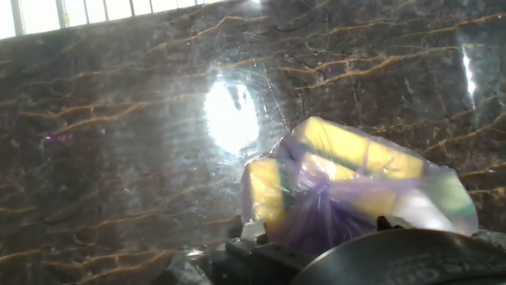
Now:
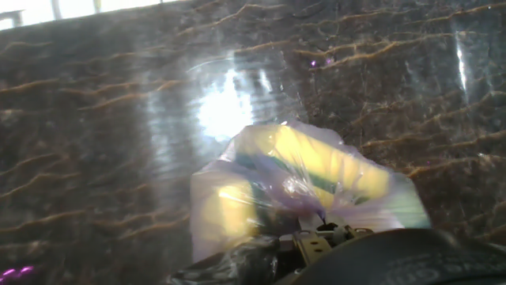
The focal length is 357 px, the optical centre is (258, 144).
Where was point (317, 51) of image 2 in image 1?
[304, 68]
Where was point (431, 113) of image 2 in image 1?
[435, 138]
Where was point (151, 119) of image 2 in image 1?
[117, 146]
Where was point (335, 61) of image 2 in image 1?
[325, 79]
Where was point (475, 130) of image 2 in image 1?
[486, 157]
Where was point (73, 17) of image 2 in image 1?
[36, 33]
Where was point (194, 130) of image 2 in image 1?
[166, 158]
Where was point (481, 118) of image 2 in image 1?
[493, 143]
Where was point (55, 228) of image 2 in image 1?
[8, 269]
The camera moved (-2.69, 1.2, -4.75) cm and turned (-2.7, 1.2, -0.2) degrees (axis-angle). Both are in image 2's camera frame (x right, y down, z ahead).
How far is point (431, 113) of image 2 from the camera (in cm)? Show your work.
Match in image 1: (435, 138)
Lens distortion: small
Without the rotation = (435, 138) rotated by (2.7, -1.2, 0.2) degrees = (426, 122)
Shift in y = 122 - 113 = 9 px, too small to triangulate
Depth: about 41.3 cm
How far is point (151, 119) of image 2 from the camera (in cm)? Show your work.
Match in image 1: (117, 146)
Lens distortion: small
Without the rotation = (117, 146) rotated by (2.7, -1.2, 0.2) degrees = (108, 129)
Shift in x = 108 - 151 = -43 px
Pixels from centre = 108 - 258 = -150 px
Depth = (focal length * move right - pixels from centre * move ahead) / shift = (357 * (-2.69) - (-150) * (-4.75)) / (-43) = (-960.33 - 712.5) / (-43) = -1672.83 / (-43) = 38.9 cm
